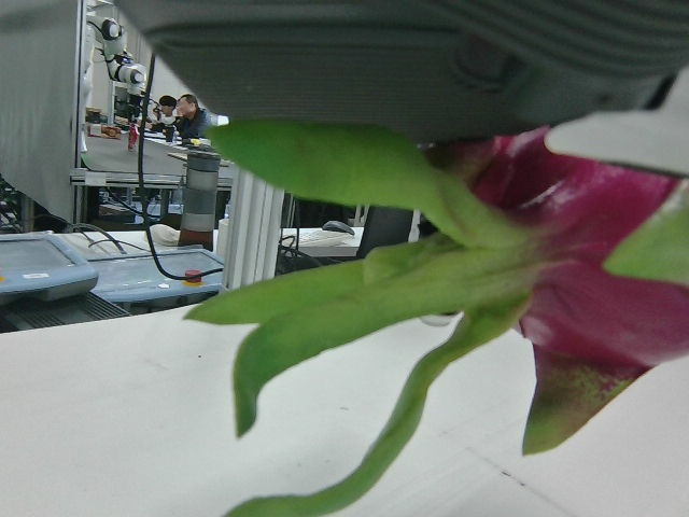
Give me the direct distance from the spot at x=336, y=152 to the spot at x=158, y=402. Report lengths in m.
0.388 meters
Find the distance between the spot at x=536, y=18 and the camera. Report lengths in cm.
6.3 centimeters
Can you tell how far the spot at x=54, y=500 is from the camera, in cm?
30.1 centimeters
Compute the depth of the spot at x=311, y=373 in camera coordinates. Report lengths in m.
0.506 meters
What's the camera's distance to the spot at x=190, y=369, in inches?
18.7 inches
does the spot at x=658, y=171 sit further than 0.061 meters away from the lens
yes
